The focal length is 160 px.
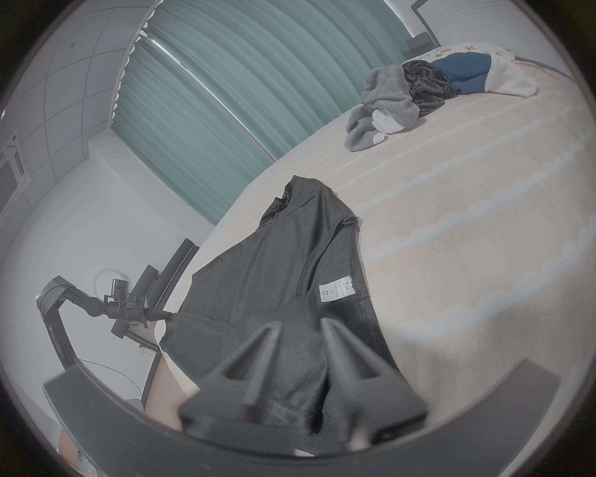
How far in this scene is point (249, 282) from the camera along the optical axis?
10.05 inches

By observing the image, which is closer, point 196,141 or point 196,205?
point 196,141

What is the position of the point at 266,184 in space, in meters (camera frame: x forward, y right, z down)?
(0.820, -0.166, -0.288)

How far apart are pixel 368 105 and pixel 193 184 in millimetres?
2494

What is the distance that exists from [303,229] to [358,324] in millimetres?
164

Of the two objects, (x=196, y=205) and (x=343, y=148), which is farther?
(x=196, y=205)

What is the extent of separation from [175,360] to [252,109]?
180.3 cm

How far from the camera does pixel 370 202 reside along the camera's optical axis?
194 mm

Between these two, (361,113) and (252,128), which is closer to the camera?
(361,113)

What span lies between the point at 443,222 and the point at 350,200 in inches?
5.26

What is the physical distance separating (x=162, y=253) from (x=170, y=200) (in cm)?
85.6

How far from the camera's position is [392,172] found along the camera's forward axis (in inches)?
7.85

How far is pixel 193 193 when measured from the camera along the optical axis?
2166 millimetres

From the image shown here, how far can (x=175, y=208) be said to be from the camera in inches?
83.93

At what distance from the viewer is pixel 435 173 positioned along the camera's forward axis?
0.144 meters

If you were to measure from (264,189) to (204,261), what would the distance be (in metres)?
0.443

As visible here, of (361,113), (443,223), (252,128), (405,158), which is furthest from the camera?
(252,128)

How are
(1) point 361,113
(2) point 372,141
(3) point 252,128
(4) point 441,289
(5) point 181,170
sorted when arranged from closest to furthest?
1. (4) point 441,289
2. (2) point 372,141
3. (1) point 361,113
4. (3) point 252,128
5. (5) point 181,170

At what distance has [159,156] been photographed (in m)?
1.706

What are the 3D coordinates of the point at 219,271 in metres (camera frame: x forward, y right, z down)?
(0.397, -0.208, 0.087)

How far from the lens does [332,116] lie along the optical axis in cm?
118.9

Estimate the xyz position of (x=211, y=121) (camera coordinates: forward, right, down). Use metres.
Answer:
(1.363, -0.921, -1.257)

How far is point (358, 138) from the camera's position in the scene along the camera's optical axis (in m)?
0.332
